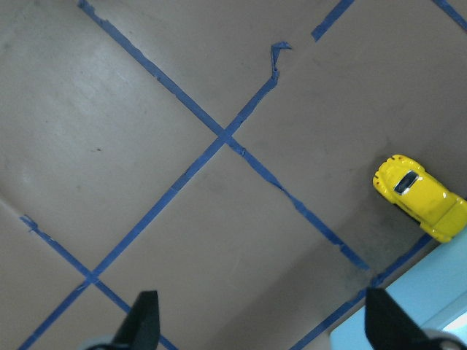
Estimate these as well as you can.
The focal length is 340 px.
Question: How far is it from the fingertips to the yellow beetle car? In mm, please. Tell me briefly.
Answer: Estimated at 238 mm.

